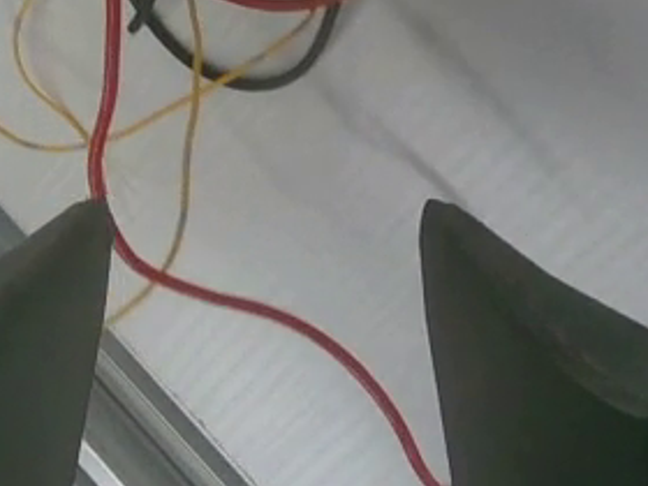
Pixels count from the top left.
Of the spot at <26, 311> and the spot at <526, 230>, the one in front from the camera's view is the spot at <26, 311>.
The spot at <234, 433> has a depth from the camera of 28 centimeters.
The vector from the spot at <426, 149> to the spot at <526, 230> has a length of 3 centimeters.
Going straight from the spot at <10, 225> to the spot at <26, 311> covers 19 centimeters.
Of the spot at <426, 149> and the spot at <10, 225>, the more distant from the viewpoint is the spot at <10, 225>.
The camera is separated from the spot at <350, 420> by 26 centimeters.
